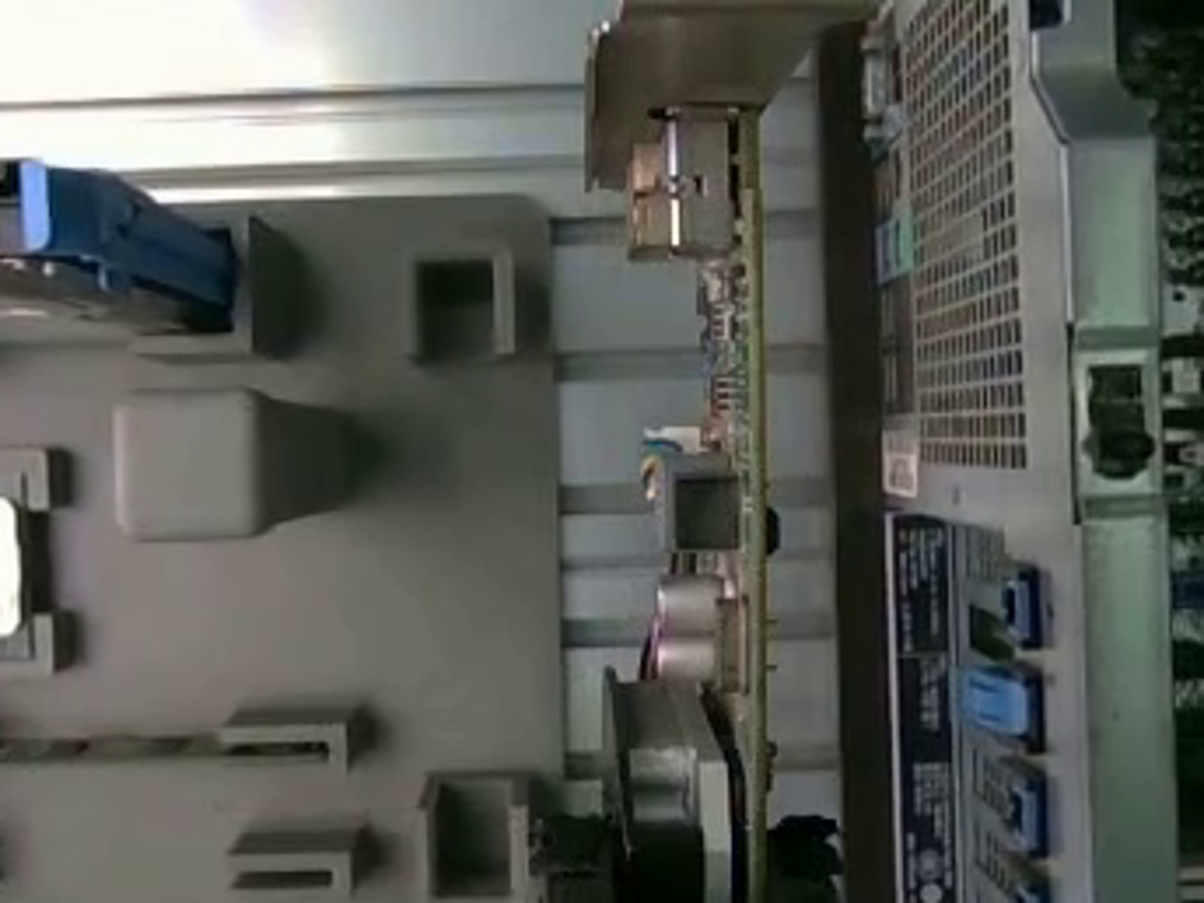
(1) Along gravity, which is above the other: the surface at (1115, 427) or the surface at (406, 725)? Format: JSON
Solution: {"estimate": "surface at (1115, 427)"}
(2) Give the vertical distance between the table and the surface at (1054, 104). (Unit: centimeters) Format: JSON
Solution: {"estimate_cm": 15.7}
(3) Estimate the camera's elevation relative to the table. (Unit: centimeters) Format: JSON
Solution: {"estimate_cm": 40.7}
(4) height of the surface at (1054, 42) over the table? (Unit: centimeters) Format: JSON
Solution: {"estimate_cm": 15.0}
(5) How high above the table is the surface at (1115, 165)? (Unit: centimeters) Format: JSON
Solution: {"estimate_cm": 16.5}
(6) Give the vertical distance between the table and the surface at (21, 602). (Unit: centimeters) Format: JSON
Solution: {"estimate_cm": 2.2}
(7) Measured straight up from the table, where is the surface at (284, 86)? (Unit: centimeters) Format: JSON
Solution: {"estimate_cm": 0.0}
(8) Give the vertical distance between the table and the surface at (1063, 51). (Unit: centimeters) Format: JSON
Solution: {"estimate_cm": 15.0}
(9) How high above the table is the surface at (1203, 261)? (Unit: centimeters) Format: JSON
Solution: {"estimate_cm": 1.5}
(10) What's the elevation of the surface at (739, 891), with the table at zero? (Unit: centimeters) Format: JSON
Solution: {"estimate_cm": 26.9}
